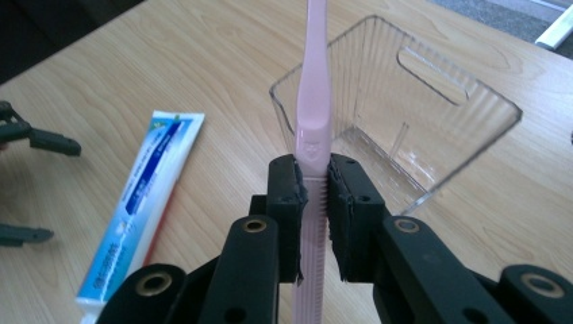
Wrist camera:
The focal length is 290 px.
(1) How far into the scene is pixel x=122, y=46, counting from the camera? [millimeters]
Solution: Close to 394 mm.
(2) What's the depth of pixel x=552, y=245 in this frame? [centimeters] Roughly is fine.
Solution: Its depth is about 22 cm.
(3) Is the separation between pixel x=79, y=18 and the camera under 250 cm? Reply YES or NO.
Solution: YES
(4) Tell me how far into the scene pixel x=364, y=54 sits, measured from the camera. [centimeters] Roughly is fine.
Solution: 22 cm or so.
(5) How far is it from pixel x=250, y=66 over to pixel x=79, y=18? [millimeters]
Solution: Straight line: 1062 mm.
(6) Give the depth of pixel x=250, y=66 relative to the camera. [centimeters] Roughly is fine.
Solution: Around 35 cm.
